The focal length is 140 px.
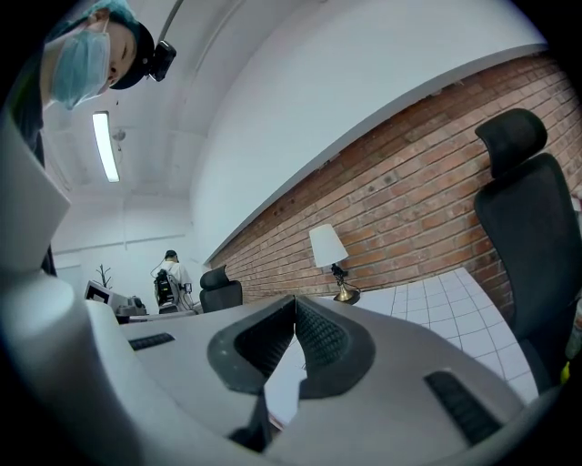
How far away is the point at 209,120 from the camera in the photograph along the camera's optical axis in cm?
148.4

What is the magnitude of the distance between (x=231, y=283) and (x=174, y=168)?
2524 millimetres

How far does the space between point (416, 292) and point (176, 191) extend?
154.89 inches

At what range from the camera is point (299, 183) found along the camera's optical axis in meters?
0.834

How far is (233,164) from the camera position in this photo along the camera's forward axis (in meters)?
1.112

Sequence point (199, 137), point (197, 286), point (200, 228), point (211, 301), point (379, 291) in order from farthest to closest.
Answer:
point (197, 286) → point (200, 228) → point (199, 137) → point (211, 301) → point (379, 291)

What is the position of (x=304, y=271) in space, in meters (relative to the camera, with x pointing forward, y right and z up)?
(0.889, 0.065, -0.272)

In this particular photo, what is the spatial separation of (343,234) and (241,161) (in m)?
0.951

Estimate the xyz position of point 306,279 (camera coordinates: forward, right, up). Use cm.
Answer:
(88.7, 7.7, -32.9)

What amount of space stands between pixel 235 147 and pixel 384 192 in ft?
3.993

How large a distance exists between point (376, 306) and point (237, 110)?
5.850 ft

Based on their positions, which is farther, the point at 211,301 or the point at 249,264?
the point at 249,264

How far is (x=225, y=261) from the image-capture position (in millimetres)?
1852

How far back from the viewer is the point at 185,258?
242.6 cm

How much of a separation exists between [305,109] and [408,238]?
0.791 metres

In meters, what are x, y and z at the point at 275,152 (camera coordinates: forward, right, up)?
(0.750, -0.115, 0.464)

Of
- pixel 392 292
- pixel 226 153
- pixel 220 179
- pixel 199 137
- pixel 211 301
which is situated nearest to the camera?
pixel 392 292

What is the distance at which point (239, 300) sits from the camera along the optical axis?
3.136ft

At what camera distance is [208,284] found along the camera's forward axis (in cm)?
105.5

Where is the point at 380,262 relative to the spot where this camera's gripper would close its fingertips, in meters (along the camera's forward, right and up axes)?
(0.467, 0.408, -0.096)

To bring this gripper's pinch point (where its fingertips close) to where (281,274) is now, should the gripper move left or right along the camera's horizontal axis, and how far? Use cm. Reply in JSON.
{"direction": "left", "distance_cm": 9.4}

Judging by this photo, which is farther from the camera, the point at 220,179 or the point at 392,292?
the point at 220,179

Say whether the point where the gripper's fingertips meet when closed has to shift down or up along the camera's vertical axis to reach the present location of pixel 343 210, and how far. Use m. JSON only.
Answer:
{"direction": "up", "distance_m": 0.154}

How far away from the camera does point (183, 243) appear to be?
2.478 m

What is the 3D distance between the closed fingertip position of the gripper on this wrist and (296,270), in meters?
0.865

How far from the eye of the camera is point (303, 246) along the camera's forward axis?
872 millimetres

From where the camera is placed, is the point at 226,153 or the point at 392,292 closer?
the point at 392,292
